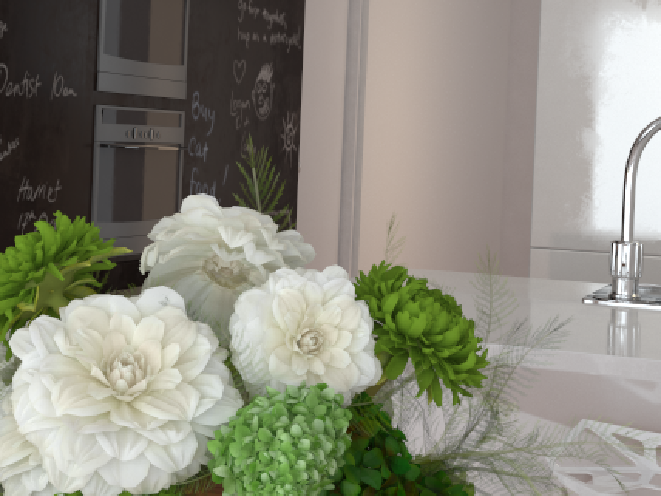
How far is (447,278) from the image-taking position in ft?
10.6

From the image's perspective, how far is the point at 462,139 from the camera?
8.01 m

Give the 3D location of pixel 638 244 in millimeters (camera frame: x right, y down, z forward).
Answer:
(630, -8, 2855)

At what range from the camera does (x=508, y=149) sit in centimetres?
900

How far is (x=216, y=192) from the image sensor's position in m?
4.87

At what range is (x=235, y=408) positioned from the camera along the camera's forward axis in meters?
0.62

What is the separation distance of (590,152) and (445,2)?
3.43 m

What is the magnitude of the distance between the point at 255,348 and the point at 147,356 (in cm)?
5

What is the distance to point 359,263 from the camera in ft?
21.0

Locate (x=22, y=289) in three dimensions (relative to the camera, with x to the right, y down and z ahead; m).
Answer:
(-0.15, 0.02, 0.68)

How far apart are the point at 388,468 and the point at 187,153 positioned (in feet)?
13.2

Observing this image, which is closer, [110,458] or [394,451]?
[110,458]

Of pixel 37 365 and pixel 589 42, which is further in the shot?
pixel 589 42

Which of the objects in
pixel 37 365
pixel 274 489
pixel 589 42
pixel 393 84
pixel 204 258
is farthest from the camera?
pixel 393 84

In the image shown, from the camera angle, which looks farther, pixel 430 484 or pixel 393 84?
pixel 393 84

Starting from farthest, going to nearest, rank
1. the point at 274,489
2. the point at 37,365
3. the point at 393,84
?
the point at 393,84 → the point at 37,365 → the point at 274,489

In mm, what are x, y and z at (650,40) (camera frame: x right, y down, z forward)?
(964, -626, 4156)

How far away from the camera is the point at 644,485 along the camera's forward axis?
7.15 ft

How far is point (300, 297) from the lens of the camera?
646mm

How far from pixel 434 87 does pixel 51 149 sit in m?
3.88

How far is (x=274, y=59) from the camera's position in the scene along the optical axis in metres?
5.27

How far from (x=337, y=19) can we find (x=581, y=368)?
13.3 ft

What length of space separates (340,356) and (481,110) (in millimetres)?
7832
